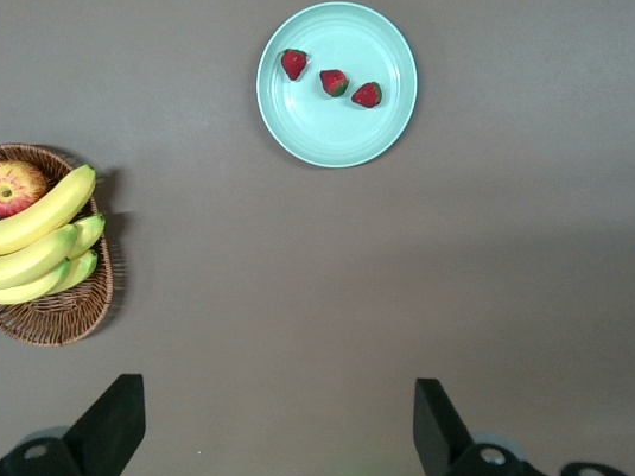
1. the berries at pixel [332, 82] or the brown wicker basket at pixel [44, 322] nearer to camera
the berries
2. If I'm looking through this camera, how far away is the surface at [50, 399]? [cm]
68.6 centimetres
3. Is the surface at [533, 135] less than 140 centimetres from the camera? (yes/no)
yes
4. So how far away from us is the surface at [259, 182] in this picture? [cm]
61.5 centimetres
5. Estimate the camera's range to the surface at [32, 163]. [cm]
59.5 centimetres
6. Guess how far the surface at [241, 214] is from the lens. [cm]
62.4 centimetres
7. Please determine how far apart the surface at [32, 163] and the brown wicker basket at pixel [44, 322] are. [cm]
22.5 centimetres
